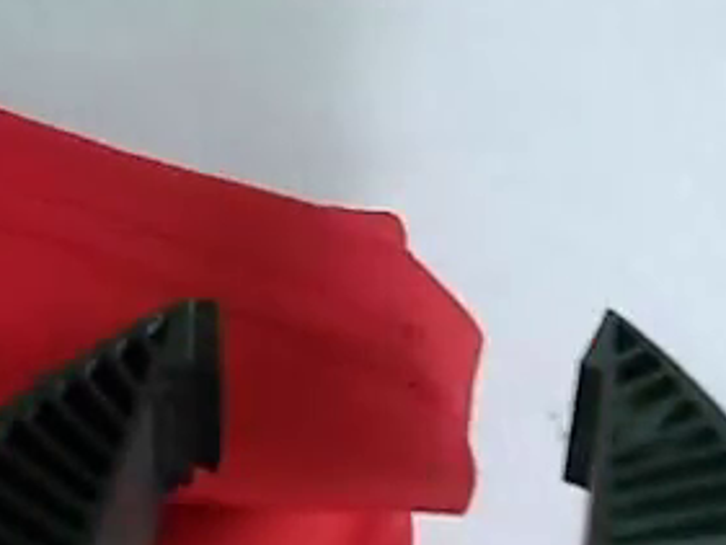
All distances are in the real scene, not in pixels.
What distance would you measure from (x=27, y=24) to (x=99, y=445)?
0.282 feet

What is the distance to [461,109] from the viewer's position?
0.597 ft

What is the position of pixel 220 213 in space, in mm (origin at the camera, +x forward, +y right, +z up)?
(170, -21, 9)

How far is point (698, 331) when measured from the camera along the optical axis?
0.190 meters

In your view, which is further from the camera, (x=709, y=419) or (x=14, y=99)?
(x=14, y=99)

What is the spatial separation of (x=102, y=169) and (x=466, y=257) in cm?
5.8

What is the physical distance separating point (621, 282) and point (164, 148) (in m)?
0.075

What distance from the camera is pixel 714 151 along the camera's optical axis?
0.188m

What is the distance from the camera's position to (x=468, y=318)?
18.3cm

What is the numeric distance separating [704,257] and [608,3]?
0.141 feet

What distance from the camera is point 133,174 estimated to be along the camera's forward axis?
0.168 meters

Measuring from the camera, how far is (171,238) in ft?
0.545

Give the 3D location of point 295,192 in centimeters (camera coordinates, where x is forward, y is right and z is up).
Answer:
(17.9, -1.0, 1.2)

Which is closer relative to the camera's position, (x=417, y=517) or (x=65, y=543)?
(x=65, y=543)

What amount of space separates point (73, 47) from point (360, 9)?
1.76 inches

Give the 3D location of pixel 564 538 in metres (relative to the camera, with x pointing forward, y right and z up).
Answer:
(0.189, 0.031, -0.041)

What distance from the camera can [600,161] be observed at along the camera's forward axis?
0.186 m

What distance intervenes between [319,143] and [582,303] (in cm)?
4.9

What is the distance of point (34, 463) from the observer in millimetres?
106

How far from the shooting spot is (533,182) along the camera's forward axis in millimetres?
184
